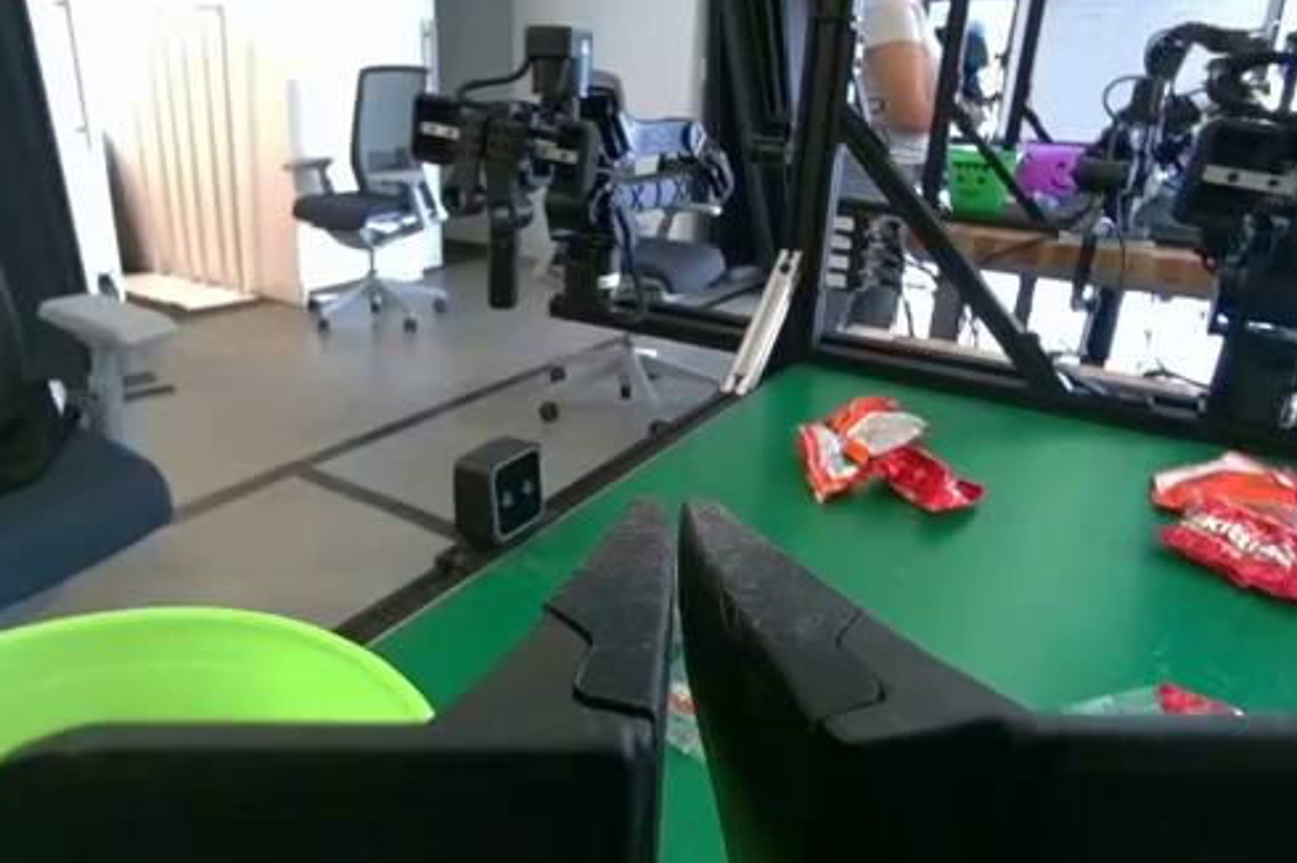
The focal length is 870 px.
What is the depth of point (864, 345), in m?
0.834
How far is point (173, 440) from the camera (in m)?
2.756
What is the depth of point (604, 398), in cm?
326.8
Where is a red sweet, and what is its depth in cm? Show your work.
Position in the image: (917, 475)
Edge pixels: (884, 456), (967, 507)
Span in the image = sqrt((967 - 884)^2 + (507 - 456)^2) = 97 px
True span: about 6.2 cm
Depth = focal length * true span / span in the image = 870 * 6.2 / 97 = 55.6 cm
